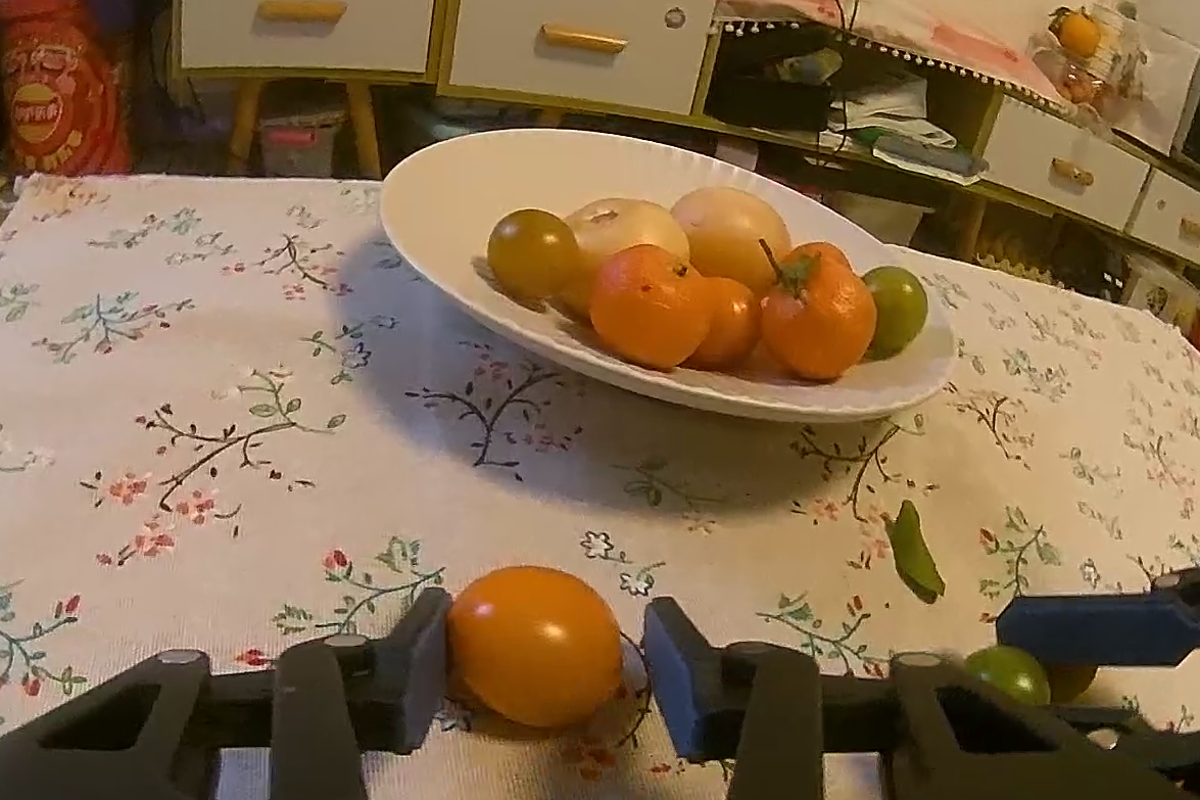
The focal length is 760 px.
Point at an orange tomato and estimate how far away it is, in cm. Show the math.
Pixel: (533, 642)
Endpoints: (534, 566), (534, 726)
Size in pixels = 726 - 566 = 160 px
True size ≈ 3.2 cm
Depth = focal length × true size / size in pixels = 760 × 3.2 / 160 = 15.2 cm
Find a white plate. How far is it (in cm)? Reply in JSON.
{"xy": [454, 190], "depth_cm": 27.8}
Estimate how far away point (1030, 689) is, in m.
0.14
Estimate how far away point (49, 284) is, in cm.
24.0
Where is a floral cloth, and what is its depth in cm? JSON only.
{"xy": [182, 412], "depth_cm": 20.2}
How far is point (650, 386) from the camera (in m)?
0.18
